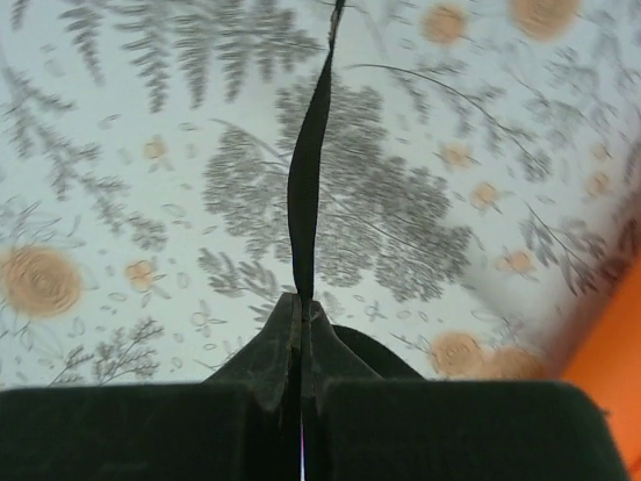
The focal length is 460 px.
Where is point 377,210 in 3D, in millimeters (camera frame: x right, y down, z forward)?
(32, -16, 255)

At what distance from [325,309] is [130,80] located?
15.9 cm

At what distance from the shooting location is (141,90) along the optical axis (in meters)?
0.223

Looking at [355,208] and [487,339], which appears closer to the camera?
[355,208]

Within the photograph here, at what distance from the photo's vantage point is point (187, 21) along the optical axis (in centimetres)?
22.0

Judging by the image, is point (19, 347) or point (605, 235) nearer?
point (19, 347)

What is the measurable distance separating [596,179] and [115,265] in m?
0.277

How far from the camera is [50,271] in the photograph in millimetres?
234

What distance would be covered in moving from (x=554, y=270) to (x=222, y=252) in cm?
19.8

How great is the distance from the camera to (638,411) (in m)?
0.243

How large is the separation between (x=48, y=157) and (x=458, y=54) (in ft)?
0.717

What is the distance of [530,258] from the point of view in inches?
10.86

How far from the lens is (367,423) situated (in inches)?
1.25

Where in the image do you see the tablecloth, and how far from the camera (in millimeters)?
[71,201], 229 millimeters

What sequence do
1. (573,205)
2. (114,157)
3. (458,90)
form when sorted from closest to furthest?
1. (114,157)
2. (458,90)
3. (573,205)

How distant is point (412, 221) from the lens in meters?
0.260

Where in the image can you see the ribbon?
(310, 178)

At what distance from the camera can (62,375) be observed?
247mm

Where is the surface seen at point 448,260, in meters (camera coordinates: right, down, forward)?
(0.074, 0.012, 0.268)
